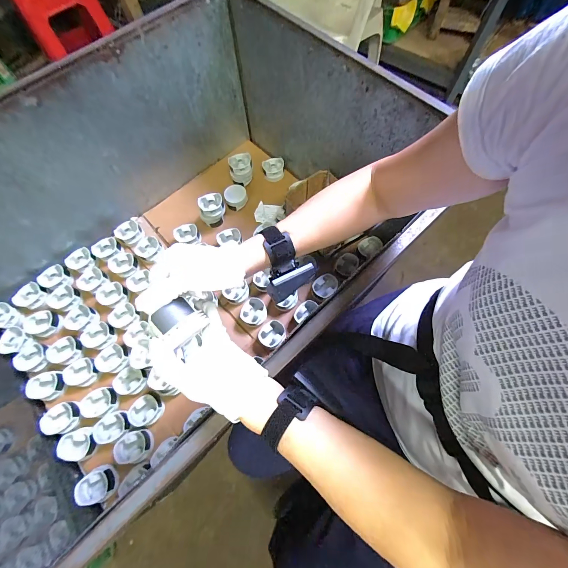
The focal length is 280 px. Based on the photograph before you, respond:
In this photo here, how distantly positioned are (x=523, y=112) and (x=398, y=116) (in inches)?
18.42

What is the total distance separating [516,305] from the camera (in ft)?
0.627

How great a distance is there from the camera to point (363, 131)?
674mm

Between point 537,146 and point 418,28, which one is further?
point 418,28

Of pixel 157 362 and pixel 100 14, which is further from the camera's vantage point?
pixel 100 14

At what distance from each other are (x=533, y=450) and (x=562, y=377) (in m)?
0.055

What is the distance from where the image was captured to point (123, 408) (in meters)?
0.756

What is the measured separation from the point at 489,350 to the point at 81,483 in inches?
35.24

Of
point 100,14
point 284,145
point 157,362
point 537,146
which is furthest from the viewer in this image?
point 100,14

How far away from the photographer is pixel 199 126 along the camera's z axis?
90.3 centimetres

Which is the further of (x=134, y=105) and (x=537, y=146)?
(x=134, y=105)

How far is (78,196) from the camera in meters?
0.806

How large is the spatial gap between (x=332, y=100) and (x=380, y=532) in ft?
2.619

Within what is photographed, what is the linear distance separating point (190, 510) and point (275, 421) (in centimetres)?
84.0

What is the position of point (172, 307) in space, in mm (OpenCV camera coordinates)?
(-136, 28, 346)

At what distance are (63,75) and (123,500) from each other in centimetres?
77.8

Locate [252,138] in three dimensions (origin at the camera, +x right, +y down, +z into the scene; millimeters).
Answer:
(-121, -551, 1063)

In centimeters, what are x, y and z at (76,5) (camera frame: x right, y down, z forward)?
(-82.8, -111.1, 110.7)

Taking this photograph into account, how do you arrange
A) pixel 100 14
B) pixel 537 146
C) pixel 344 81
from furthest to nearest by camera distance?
1. pixel 100 14
2. pixel 344 81
3. pixel 537 146

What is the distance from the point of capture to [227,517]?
873mm

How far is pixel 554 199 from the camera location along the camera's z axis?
0.168 meters

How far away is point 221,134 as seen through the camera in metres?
0.976

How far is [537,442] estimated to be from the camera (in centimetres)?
18.8
